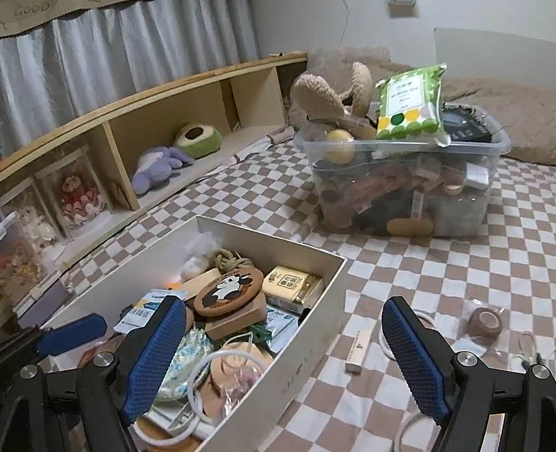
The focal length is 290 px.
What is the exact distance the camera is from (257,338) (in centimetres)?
29.1

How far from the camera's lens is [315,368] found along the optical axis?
0.328 metres

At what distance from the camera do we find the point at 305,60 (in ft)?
3.765

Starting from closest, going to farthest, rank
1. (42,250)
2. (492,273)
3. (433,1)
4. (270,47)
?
(492,273) < (42,250) < (433,1) < (270,47)

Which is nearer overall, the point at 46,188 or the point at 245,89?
the point at 46,188

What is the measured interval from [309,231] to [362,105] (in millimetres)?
267

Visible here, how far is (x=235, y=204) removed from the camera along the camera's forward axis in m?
0.704

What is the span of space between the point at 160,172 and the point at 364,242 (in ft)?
1.912

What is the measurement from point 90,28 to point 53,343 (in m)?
1.015

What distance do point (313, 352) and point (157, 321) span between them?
0.252 m

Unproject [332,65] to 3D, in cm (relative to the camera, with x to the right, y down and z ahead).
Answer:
(20.7, -62.4, 99.0)

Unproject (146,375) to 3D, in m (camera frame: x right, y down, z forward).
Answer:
(-0.040, 0.046, 0.074)

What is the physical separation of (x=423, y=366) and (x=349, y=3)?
136.5cm

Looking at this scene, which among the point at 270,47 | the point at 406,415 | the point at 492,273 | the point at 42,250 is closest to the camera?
the point at 406,415

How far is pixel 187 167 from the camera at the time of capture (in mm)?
894

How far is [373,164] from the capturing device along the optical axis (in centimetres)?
45.5

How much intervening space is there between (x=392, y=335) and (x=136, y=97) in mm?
742

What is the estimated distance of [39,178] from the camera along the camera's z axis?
0.539m

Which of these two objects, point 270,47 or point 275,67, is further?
point 270,47

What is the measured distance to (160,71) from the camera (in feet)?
3.061

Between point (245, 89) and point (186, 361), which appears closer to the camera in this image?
point (186, 361)

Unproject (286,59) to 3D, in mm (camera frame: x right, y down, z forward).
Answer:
(31, -679, 1043)

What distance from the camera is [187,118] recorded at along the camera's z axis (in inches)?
40.55
